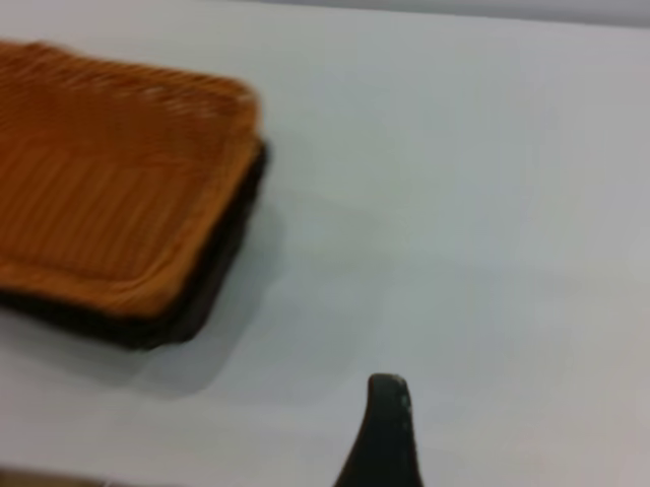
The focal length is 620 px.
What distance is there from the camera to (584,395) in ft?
1.574

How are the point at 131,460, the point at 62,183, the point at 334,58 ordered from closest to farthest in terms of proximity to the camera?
the point at 131,460
the point at 62,183
the point at 334,58

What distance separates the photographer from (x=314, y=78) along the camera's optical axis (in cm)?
68.8

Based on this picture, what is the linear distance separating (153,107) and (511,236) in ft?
1.089

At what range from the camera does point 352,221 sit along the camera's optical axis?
22.75 inches

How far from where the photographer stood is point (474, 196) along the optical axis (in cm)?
59.0

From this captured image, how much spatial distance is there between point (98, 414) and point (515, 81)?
528 millimetres

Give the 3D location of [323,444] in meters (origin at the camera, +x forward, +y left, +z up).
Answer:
(0.466, -0.003, -0.147)

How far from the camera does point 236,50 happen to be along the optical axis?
71.9cm

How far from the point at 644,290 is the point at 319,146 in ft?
1.069

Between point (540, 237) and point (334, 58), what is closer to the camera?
point (540, 237)

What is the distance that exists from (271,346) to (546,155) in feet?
1.089

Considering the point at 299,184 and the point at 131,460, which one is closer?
the point at 131,460

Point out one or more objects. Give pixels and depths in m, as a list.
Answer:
- brown basket (113, 172): 0.561 m

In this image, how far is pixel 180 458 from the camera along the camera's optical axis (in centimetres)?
46.4

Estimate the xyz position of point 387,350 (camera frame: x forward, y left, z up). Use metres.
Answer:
(0.505, -0.055, -0.083)

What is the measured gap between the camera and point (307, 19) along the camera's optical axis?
2.449 feet

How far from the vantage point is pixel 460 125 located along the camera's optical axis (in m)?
0.641
